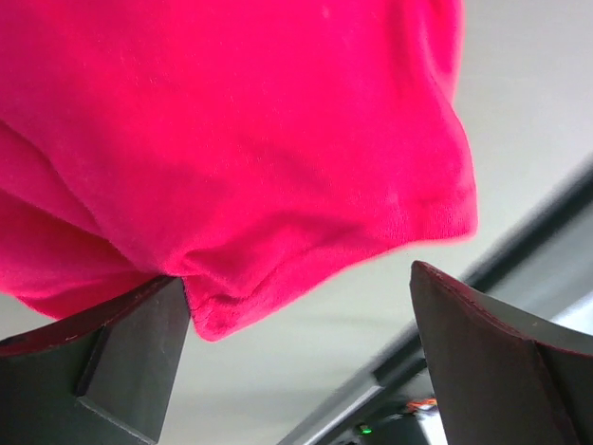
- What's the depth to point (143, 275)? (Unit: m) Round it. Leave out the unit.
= 0.13
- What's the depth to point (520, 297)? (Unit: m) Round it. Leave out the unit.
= 0.27
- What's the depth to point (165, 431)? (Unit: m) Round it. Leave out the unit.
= 0.26
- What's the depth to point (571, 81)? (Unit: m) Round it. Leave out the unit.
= 0.14
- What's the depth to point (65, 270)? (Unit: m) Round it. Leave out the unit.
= 0.12
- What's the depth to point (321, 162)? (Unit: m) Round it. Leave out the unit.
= 0.12
